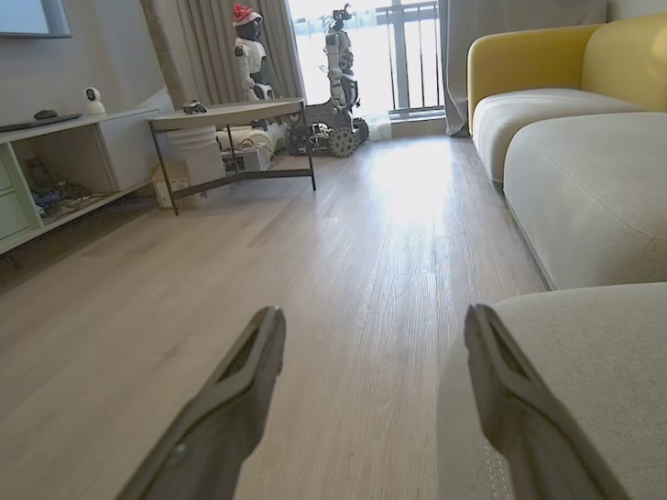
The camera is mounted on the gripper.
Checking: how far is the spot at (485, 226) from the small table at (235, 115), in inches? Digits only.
50.5
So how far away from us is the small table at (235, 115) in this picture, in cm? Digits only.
218.7
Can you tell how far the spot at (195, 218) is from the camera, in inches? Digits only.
90.4
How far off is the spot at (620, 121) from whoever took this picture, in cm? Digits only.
128.0
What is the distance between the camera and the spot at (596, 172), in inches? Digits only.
34.4
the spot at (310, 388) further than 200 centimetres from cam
Nope.
